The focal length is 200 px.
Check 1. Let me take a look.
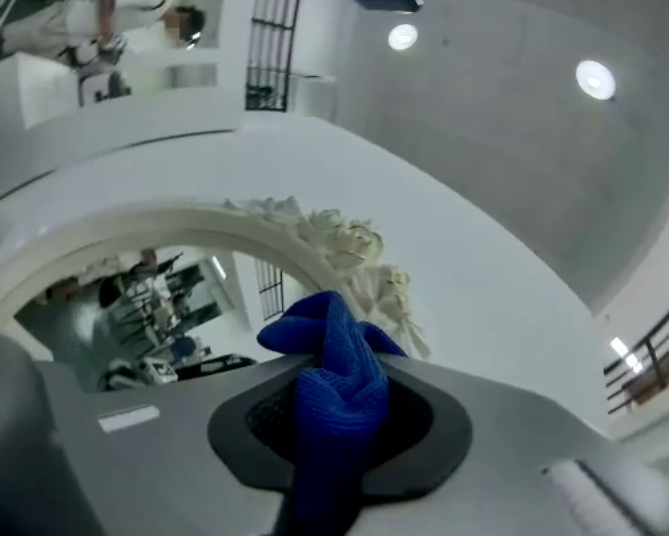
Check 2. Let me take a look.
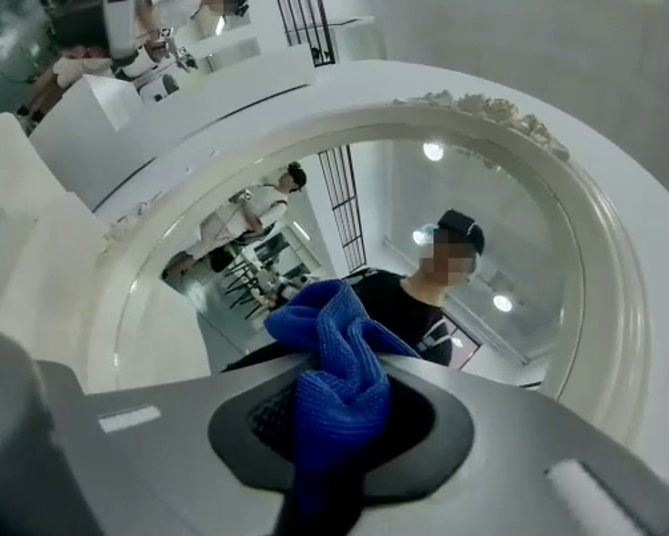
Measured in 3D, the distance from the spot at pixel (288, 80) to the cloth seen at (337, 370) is 1381 mm.
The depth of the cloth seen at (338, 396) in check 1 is 71 mm.
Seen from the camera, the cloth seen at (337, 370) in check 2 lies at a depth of 82 mm.
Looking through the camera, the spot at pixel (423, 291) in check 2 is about 647 mm away.
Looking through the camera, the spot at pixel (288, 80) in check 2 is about 861 mm away.
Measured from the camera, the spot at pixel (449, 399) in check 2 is 54 mm away.
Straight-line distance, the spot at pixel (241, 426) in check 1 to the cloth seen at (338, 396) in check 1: 37 mm.
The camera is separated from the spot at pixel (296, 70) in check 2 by 834 mm.
